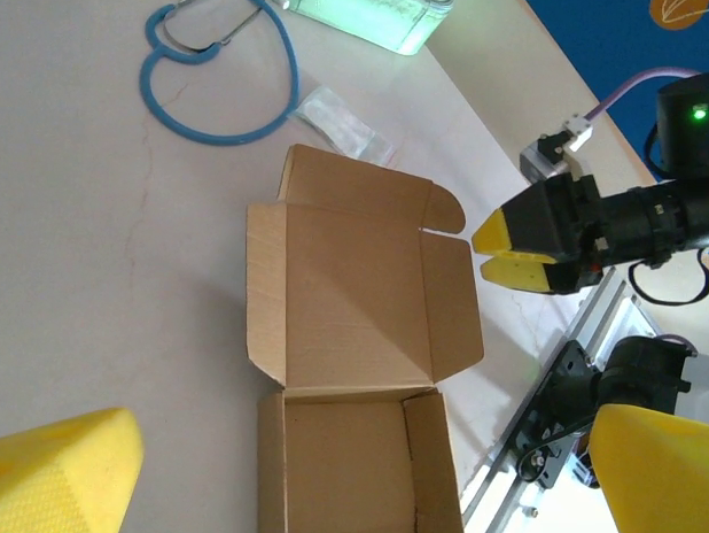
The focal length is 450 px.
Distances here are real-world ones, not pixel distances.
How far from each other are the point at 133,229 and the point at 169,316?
79 millimetres

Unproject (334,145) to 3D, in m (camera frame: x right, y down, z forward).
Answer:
(-0.023, -0.138, 0.514)

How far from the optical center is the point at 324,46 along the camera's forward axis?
1.883 feet

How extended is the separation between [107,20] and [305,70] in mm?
211

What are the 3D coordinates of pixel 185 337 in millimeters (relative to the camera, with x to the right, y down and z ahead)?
(-134, 56, 359)

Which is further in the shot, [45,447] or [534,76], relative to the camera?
[534,76]

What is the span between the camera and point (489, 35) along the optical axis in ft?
2.282

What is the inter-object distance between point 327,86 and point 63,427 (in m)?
0.529

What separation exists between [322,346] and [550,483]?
32.0cm

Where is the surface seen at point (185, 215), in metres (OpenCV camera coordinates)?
(-0.149, -0.045, 0.397)

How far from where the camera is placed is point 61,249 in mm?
337

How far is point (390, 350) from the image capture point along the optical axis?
1.272 ft

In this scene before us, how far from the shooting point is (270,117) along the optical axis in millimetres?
487

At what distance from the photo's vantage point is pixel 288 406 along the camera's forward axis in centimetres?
38.0

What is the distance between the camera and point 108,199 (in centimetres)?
36.8

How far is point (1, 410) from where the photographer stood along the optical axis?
0.939ft

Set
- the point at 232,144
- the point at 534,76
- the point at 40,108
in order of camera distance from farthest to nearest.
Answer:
the point at 534,76 > the point at 232,144 > the point at 40,108

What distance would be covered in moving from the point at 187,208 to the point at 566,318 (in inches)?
20.06

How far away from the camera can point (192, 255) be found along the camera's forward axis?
38.7 centimetres

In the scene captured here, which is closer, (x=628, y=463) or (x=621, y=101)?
(x=628, y=463)

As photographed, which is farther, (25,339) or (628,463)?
(25,339)

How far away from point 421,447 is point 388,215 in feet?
0.702

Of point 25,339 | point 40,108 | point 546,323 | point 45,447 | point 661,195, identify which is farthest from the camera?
point 546,323
